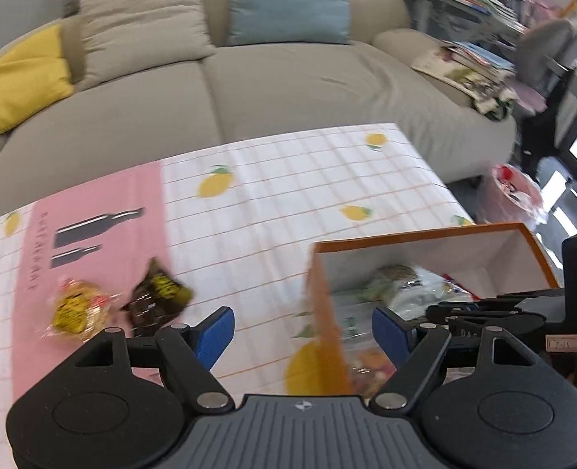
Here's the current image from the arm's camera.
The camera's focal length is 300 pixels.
From the beige sofa at (261, 90), how far is the dark snack packet at (159, 297)? Somewhere around 54.7 cm.
What's the 3D distance the yellow snack packet at (78, 305) to the pink strip at (97, 221)? About 16.3 cm, straight-line.
Depth to the pink strip at (97, 221), please. Estimated at 41.5 cm.
How far from the camera would you say the yellow snack packet at (78, 305) is? It's 30.1 cm away.
How far does the camera sit from the dark snack packet at (159, 297)? Maybe 31.4 cm.
Range to the beige sofa at (261, 90)? The depth is 66.5 cm.
Nearer to camera: the surface at (197, 11), or the surface at (106, 140)? The surface at (106, 140), by the look of it.
